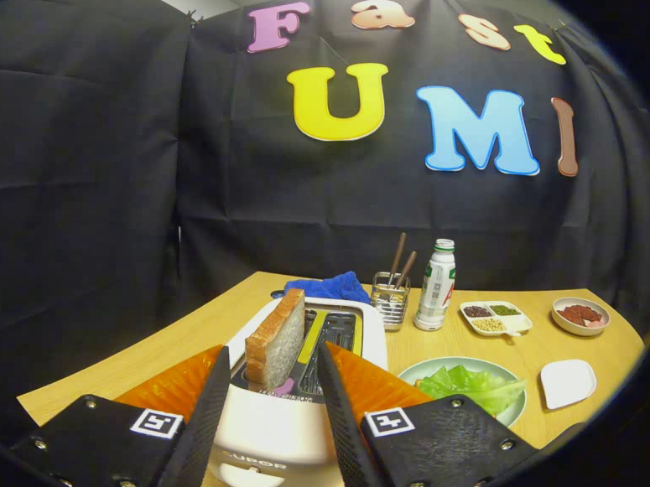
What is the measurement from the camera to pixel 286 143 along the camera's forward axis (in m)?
0.78

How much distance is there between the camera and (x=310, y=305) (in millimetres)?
268

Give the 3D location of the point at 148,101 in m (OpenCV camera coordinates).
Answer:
(-0.594, -0.587, 0.692)

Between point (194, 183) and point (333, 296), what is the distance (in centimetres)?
70.5

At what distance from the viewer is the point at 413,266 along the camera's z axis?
2.498 ft

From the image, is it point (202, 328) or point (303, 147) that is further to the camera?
point (303, 147)

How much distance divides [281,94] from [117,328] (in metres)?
1.05

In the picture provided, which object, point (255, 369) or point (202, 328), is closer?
point (255, 369)

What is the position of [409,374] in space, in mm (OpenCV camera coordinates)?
(132, 216, 346)

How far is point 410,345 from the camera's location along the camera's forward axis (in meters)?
0.46

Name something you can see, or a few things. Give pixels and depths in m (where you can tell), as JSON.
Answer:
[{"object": "white bottle", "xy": [436, 286], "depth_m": 0.490}, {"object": "blue cloth", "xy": [331, 288], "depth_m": 0.562}, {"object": "white square dish", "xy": [567, 381]}, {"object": "pale green plate", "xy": [514, 414]}, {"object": "leafy greens", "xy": [469, 384], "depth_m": 0.307}, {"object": "white toaster", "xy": [278, 431]}]

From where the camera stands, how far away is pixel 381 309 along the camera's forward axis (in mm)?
521

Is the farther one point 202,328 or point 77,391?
point 202,328

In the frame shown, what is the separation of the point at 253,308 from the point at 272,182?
45.2 centimetres

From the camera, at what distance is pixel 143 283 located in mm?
801

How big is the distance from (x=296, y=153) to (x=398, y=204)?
34.4 cm

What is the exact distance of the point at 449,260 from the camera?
0.48m

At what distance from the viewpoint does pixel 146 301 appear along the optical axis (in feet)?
2.67
